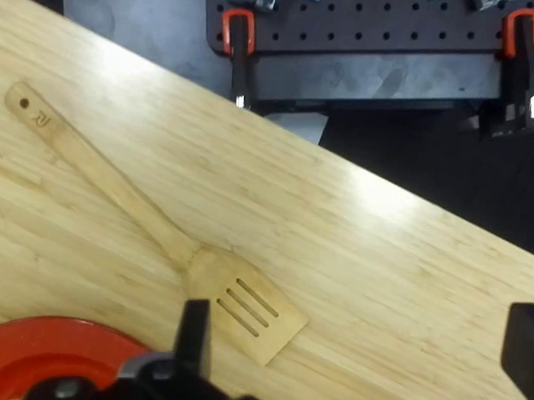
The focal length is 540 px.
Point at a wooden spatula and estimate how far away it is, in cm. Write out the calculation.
Position in the image: (258, 320)
Endpoints: (16, 83), (281, 348)
Apparent span = sqrt((281 - 16)^2 + (348 - 83)^2) = 375 px
Physical span: about 30.2 cm
Distance = focal length * physical span / apparent span = 540 * 30.2 / 375 = 43.5 cm
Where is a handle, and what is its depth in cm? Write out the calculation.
Position in the image: (26, 102)
Endpoints: (9, 89), (192, 257)
Apparent span = sqrt((192 - 9)^2 + (257 - 89)^2) = 248 px
Physical span: about 19.8 cm
Distance = focal length * physical span / apparent span = 540 * 19.8 / 248 = 43.1 cm
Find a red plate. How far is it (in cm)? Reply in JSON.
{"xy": [32, 350], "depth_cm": 44.3}
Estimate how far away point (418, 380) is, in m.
0.45
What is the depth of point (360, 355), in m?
0.45
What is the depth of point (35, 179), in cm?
44.5
